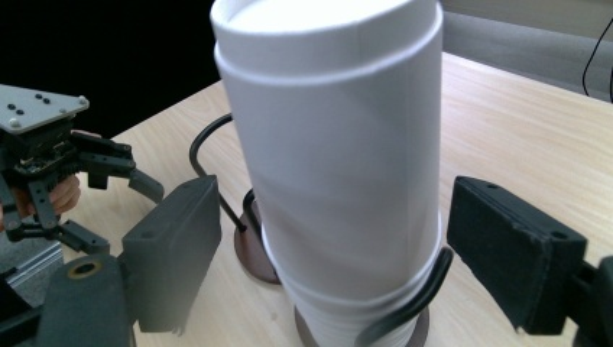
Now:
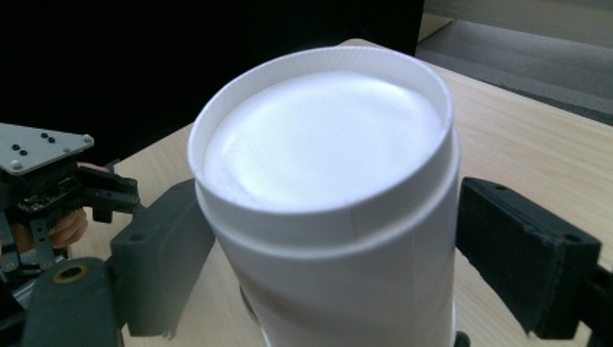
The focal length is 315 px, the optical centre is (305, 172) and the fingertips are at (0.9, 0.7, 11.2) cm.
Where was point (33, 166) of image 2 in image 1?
[31, 126]
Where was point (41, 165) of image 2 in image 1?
[38, 125]
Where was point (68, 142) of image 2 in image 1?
[64, 103]
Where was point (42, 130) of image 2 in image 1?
[36, 91]
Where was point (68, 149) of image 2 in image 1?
[65, 110]
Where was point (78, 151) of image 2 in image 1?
[75, 111]
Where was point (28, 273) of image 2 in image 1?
[30, 232]
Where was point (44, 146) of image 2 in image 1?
[39, 107]
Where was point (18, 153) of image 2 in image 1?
[14, 113]
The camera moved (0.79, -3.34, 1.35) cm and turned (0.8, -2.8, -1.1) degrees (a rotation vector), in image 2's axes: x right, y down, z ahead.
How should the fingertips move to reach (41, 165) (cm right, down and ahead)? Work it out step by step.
Match in image 1: (38, 125)
Lens distortion: small
Without the rotation = (38, 125) rotated by (-0.8, 2.8, 1.1) degrees = (65, 126)
Shift in y = 126 − 165 = -39 px
Pixels from centre = 126 − 172 = -46 px
Depth = (focal length × move down − pixels from centre × move ahead) / shift = (315 × (-3.34) − (-46) × 1.35) / (-39) = (-1052.1 − (-62.1)) / (-39) = -990 / (-39) = 25.4 cm
Right of the camera ≈ -21.6 cm
Down from the camera ≈ -0.6 cm
Offset = (right, down, depth) − fingertips = (-21.6, -0.6, 25.4) − (0.9, 0.7, 11.2) = (-22.5, -1.3, 14.2) cm
Between the fingers? no
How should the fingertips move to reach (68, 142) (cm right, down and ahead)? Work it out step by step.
Match in image 1: (64, 103)
Lens distortion: small
Without the rotation = (64, 103) rotated by (-0.8, 2.8, 1.1) degrees = (89, 106)
Shift in y = 106 − 142 = -36 px
Pixels from centre = 106 − 172 = -66 px
Depth = (focal length × move down − pixels from centre × move ahead) / shift = (315 × (-3.34) − (-66) × 1.35) / (-36) = (-1052.1 − (-89.1)) / (-36) = -963 / (-36) = 26.8 cm
Right of the camera ≈ -20.4 cm
Down from the camera ≈ -2.6 cm
Offset = (right, down, depth) − fingertips = (-20.4, -2.6, 26.8) − (0.9, 0.7, 11.2) = (-21.3, -3.3, 15.6) cm
Between the fingers? no
